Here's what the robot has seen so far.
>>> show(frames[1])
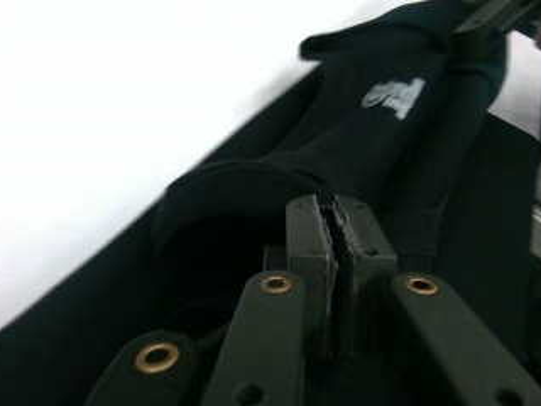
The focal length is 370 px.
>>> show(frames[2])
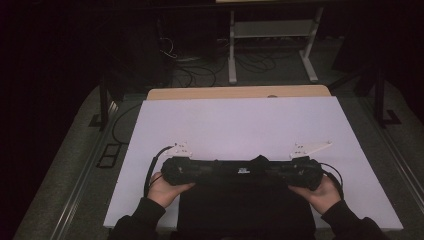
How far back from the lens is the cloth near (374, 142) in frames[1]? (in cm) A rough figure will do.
about 16 cm

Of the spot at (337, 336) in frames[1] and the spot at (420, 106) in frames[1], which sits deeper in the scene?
the spot at (420, 106) in frames[1]

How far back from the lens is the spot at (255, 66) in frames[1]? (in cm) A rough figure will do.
about 29 cm

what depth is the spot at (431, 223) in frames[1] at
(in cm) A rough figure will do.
about 14 cm

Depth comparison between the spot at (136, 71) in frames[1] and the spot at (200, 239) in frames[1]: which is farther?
the spot at (136, 71) in frames[1]

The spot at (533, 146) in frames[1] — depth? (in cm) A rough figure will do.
about 31 cm

